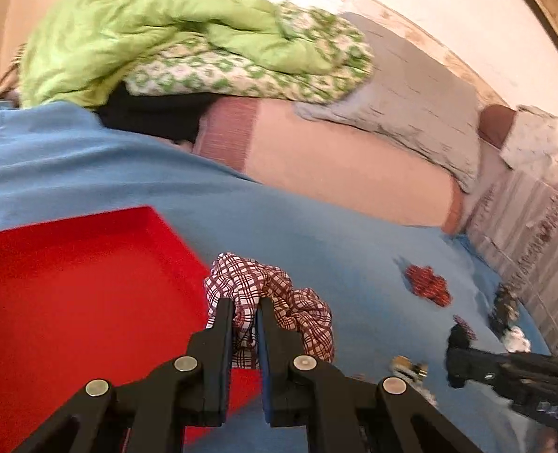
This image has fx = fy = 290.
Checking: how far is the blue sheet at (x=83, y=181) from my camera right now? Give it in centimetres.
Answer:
The camera is 33.9 cm from the blue sheet at (x=83, y=181).
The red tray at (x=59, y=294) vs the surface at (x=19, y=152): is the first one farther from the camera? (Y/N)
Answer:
N.
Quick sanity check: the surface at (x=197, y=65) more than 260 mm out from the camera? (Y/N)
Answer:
Y.
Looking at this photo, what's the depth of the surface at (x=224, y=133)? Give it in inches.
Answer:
Its depth is about 23.3 in.
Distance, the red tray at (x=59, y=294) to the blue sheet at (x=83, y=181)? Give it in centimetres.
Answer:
Roughly 20.7 cm.
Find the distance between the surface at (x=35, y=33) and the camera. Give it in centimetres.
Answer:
It's about 37.9 cm away.
